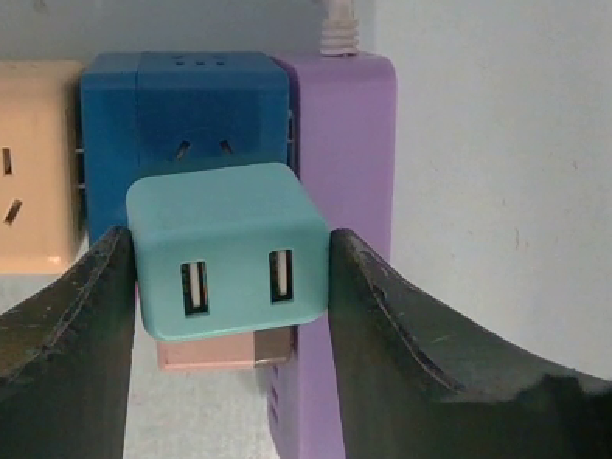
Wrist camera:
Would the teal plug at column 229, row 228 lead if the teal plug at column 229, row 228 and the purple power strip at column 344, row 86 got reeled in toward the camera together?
Yes.

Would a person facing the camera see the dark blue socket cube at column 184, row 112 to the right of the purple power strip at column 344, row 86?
Yes.

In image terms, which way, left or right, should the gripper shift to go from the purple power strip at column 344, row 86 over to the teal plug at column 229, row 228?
Left.

